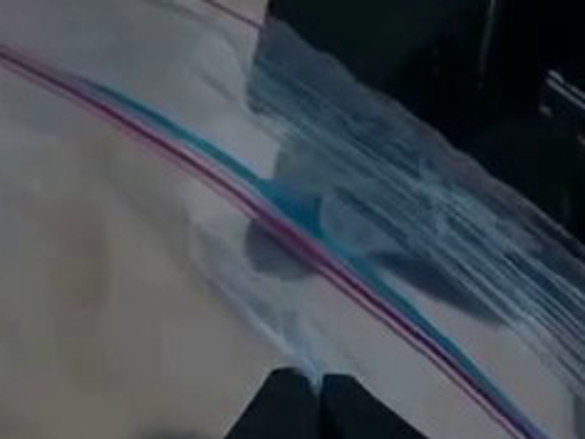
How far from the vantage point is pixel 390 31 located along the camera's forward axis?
0.421 ft

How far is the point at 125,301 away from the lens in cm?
30.0

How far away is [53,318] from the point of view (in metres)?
0.275

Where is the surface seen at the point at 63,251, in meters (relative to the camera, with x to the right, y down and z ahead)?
(-0.084, 0.012, 0.290)

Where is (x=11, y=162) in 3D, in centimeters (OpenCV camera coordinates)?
(-10.4, -2.1, 29.3)

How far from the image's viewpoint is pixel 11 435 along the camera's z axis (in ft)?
0.807

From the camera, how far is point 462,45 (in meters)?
0.181

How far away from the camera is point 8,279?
270 millimetres

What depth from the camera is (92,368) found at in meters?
0.276

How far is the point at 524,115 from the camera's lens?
191mm

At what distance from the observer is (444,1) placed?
13.3 centimetres
